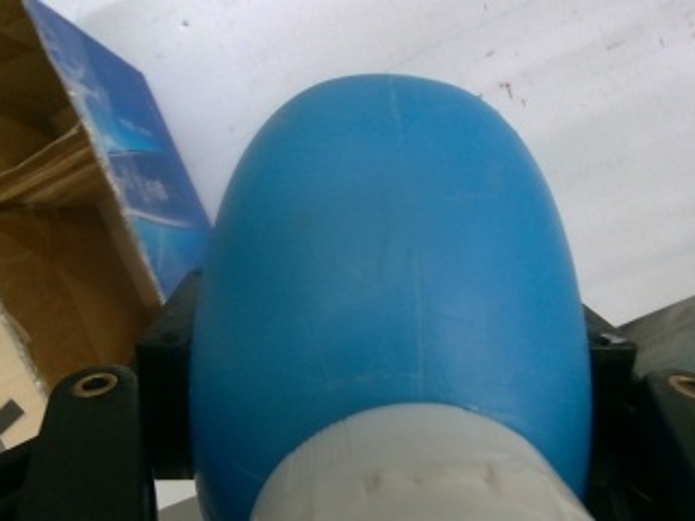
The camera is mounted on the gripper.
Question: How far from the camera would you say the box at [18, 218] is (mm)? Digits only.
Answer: 317

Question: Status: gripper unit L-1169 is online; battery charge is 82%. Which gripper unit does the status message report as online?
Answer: Unit L-1169

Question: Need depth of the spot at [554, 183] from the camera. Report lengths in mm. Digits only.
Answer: 436

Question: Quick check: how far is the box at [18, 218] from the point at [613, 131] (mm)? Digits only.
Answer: 490

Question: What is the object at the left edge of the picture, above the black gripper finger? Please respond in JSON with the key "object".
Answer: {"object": "open cardboard box"}

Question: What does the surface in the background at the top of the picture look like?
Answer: It is a flat, whitish surface with a few small dark marks.

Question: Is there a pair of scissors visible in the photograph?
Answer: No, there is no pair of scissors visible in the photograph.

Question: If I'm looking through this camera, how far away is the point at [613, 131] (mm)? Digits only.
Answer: 433

